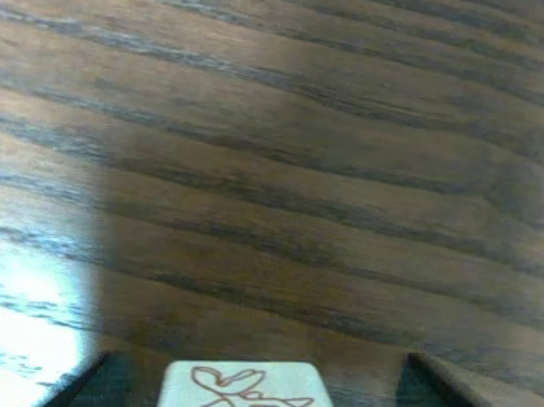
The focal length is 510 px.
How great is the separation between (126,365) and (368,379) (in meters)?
0.048

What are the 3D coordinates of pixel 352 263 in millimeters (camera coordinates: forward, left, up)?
(100, -16, -12)

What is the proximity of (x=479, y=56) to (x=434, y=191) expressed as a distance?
28 millimetres

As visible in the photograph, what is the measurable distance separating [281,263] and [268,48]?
0.135 feet

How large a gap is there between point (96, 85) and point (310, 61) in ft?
0.132

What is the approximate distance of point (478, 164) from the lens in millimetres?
101

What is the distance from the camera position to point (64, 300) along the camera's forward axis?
9.5 centimetres

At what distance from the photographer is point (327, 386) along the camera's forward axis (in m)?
0.102

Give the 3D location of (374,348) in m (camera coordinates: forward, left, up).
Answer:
(0.103, -0.021, -0.029)

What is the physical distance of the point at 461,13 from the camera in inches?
3.85

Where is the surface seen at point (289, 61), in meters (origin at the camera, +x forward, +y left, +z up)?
(0.095, -0.003, 0.027)

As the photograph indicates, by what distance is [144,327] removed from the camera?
0.097m

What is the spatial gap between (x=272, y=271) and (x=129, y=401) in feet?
0.125

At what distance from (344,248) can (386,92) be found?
1.24 inches

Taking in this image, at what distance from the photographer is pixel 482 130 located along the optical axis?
101 mm

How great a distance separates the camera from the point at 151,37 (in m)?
0.092

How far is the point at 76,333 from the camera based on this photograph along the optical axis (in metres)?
0.096

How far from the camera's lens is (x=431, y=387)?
0.078 metres
